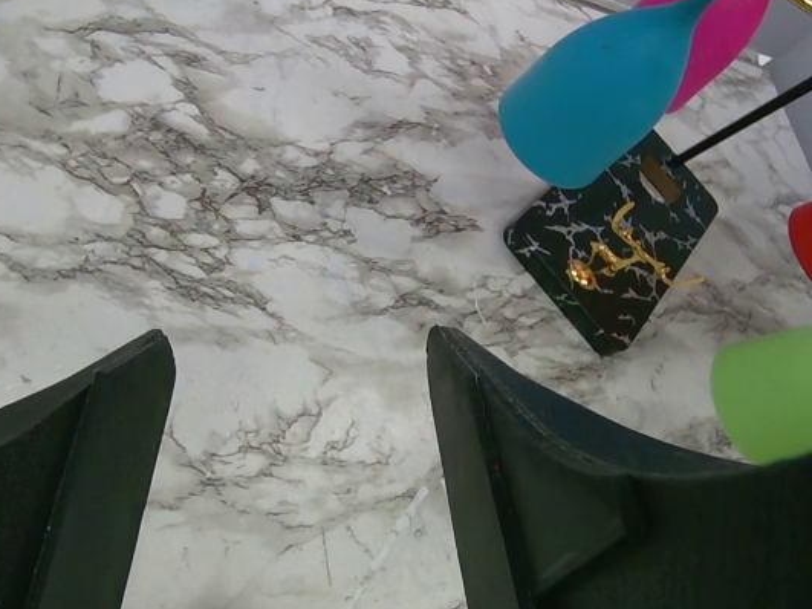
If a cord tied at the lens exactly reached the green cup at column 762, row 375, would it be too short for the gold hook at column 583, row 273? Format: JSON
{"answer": "yes"}
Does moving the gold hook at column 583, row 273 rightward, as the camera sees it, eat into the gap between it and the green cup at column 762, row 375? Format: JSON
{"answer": "yes"}
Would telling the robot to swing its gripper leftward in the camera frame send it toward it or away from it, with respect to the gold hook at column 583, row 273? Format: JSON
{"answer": "away from it"}
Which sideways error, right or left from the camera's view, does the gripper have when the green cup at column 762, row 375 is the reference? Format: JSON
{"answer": "left"}
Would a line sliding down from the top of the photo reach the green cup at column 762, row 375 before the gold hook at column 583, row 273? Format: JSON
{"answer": "no"}
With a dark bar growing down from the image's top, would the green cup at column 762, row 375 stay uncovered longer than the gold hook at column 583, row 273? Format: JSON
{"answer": "yes"}
